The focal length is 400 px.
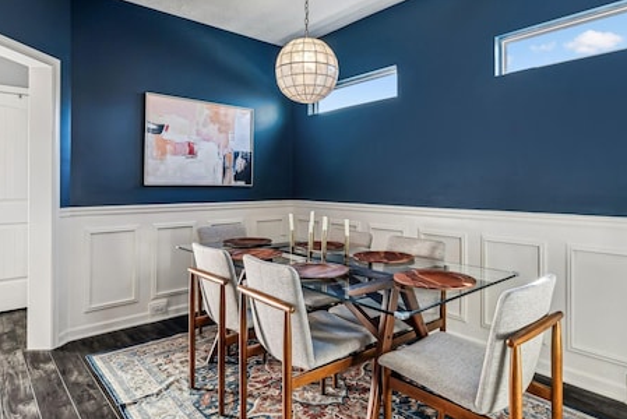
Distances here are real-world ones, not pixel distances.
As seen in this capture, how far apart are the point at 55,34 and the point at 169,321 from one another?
100 inches

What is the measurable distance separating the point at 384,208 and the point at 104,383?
247cm

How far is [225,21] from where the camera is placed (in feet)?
12.8

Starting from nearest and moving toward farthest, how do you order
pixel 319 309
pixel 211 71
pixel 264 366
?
pixel 319 309 → pixel 264 366 → pixel 211 71

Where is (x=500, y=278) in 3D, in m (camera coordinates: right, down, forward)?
(0.97, 0.35, 2.06)

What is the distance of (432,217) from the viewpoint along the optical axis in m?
3.25

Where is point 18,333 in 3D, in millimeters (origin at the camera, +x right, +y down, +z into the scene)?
(-2441, 1014, 3466)

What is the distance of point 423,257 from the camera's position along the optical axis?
8.56 ft

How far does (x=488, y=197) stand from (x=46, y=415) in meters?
3.05

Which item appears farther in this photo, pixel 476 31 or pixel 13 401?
pixel 476 31

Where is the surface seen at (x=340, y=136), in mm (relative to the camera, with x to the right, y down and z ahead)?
(282, -769, 4075)

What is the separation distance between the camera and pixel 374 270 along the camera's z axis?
221cm

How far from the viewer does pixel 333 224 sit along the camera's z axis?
421cm

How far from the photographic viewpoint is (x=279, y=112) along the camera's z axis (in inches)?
181

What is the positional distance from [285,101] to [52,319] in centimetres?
307

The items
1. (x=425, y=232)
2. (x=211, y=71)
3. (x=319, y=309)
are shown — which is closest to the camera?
(x=319, y=309)

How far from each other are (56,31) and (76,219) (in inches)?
58.2

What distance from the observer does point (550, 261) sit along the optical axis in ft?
8.43

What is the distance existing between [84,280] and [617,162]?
3.94 metres

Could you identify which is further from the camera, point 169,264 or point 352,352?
point 169,264

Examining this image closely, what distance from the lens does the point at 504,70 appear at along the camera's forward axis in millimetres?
2808

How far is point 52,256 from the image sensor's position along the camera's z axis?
3.14m
